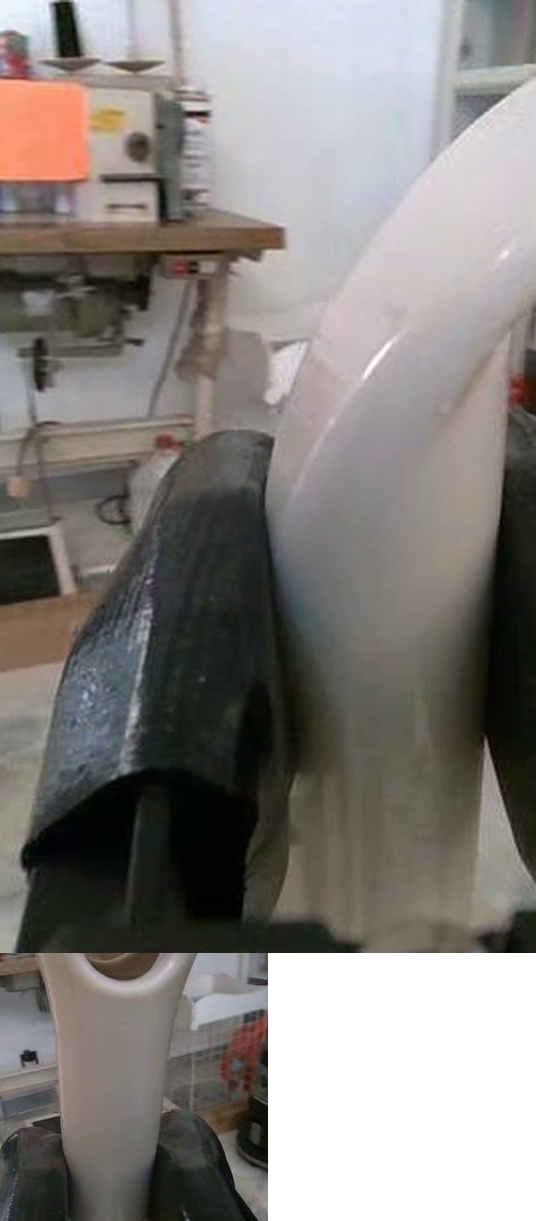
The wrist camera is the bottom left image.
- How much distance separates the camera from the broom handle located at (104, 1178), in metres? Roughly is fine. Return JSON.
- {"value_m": 0.08}
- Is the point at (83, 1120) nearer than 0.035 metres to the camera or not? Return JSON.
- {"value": false}
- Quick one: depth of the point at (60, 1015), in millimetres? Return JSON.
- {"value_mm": 70}
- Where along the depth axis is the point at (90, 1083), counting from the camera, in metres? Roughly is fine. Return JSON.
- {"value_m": 0.07}
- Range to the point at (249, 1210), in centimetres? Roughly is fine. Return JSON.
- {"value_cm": 7}
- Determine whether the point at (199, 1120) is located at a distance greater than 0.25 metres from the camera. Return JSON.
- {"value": false}
